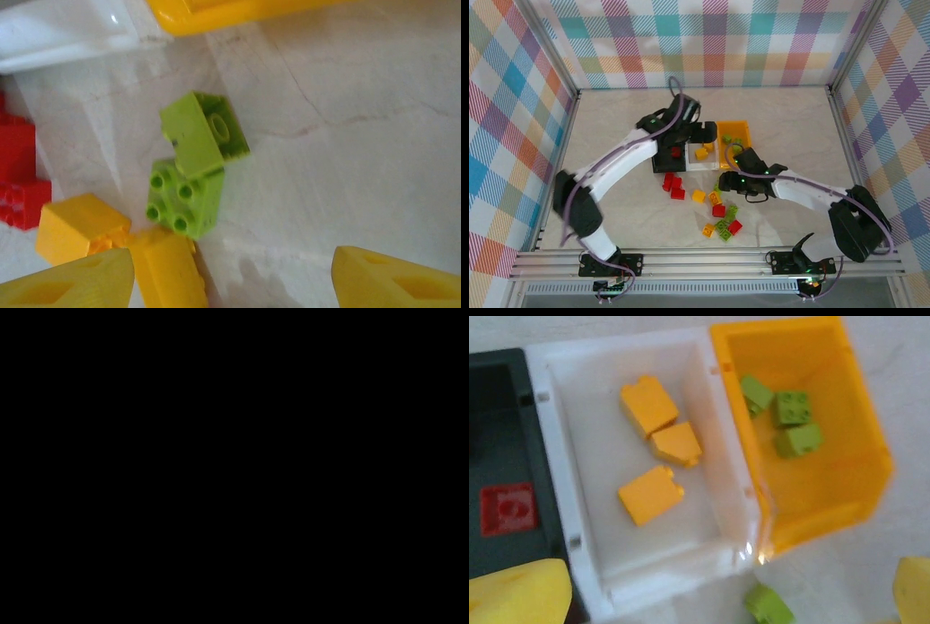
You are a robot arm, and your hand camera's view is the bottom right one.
| the orange bin at pixel (x=868, y=452) max extent | 181 mm |
| nearest pick (the white bin at pixel (x=553, y=433), the orange bin at pixel (x=868, y=452)) | the white bin |
